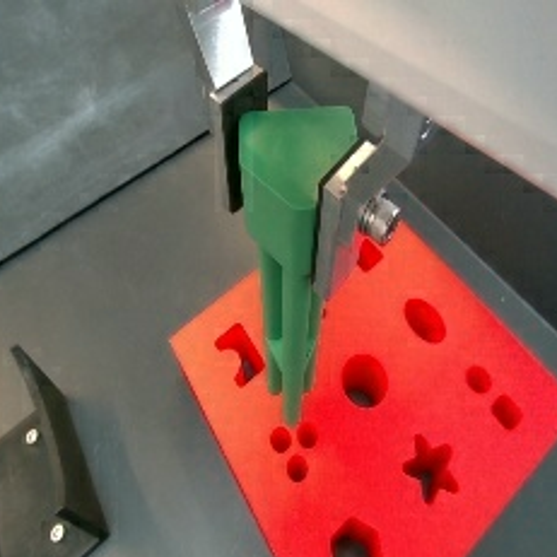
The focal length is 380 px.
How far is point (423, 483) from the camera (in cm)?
29.2
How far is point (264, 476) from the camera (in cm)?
26.8
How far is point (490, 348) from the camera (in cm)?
29.9
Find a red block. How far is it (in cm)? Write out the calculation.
Location: (423, 418)
Opposite edges: (254, 515), (478, 299)
Span in pixels = √((478 − 254)² + (515 − 299)²) = 311 px
True span ≈ 22.7 cm
Depth = focal length × true span ÷ span in pixels = 380 × 22.7 ÷ 311 = 27.7 cm
